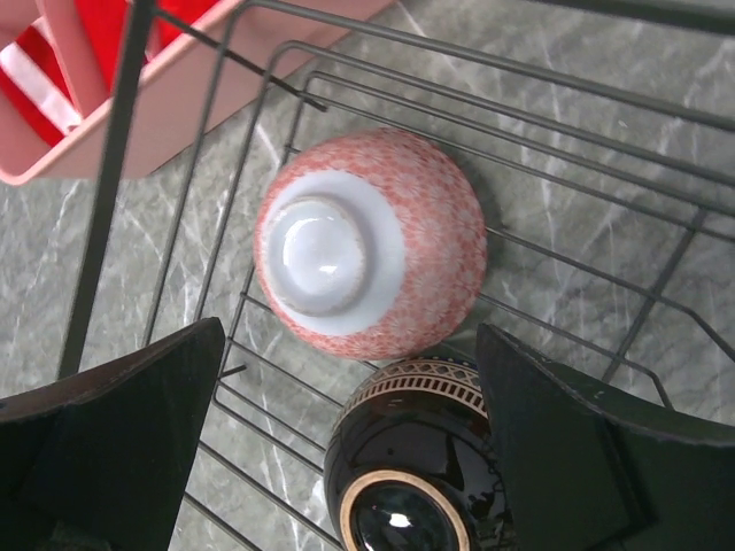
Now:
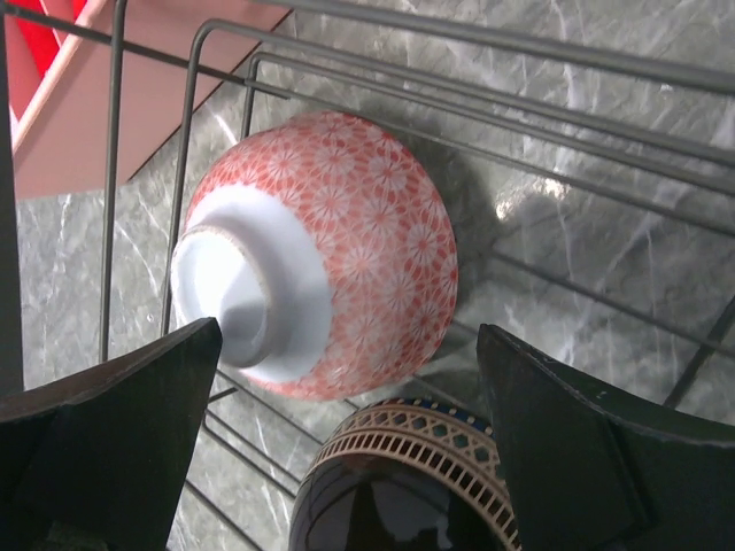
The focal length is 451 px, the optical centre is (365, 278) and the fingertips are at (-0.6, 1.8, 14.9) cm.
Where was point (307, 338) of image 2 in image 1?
[382, 289]
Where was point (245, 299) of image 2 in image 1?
[340, 253]
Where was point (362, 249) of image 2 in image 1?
[430, 221]
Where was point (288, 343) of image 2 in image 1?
[367, 293]
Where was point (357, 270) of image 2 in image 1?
[426, 236]
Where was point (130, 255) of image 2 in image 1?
[140, 244]
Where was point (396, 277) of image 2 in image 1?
[451, 245]
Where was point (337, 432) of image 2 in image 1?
[365, 385]
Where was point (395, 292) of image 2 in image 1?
[450, 256]
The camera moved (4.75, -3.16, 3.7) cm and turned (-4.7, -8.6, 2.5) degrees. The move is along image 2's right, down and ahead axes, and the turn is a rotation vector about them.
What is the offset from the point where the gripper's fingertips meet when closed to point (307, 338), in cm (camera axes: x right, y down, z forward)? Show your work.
Match in image 1: (382, 289)
Lens distortion: small
Corrected for the turn = (382, 289) rotated by (4.7, 8.6, -2.5) degrees = (450, 250)
Shift in x = 450 − 307 = 143 px
Pixels from centre = 450 − 365 = 85 px
Depth = (focal length × move right − pixels from centre × move ahead) ÷ shift = (451 × 4.75 − 85 × 3.7) ÷ 143 = (2142.25 − 314.5) ÷ 143 = 1827.75 ÷ 143 = 12.8 cm
Right of the camera = (x − centre x) × depth ÷ focal length = (307 − 365) × 12.8 ÷ 451 = -1.6 cm
Down from the camera = (y − centre y) × depth ÷ focal length = (338 − 278) × 12.8 ÷ 451 = 1.7 cm
Offset = (right, down, depth) − fingertips = (-1.6, 1.7, 12.8) − (-0.6, 1.8, 14.9) = (-1.0, -0.1, -2.1) cm
Between the fingers? maybe
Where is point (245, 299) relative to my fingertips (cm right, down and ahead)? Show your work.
Match in image 1: (340, 253)
Lens distortion: small
Corrected for the turn = (340, 253) rotated by (4.7, 8.6, -2.5) degrees = (406, 215)
Shift in x = 406 − 245 = 161 px
Pixels from centre = 406 − 365 = 41 px
Depth = (focal length × move right − pixels from centre × move ahead) ÷ shift = (451 × 4.75 − 41 × 3.7) ÷ 161 = (2142.25 − 151.7) ÷ 161 = 1990.55 ÷ 161 = 12.4 cm
Right of the camera = (x − centre x) × depth ÷ focal length = (245 − 365) × 12.4 ÷ 451 = -3.3 cm
Down from the camera = (y − centre y) × depth ÷ focal length = (299 − 278) × 12.4 ÷ 451 = 0.6 cm
Offset = (right, down, depth) − fingertips = (-3.3, 0.6, 12.4) − (-0.6, 1.8, 14.9) = (-2.7, -1.2, -2.5) cm
Between the fingers? no
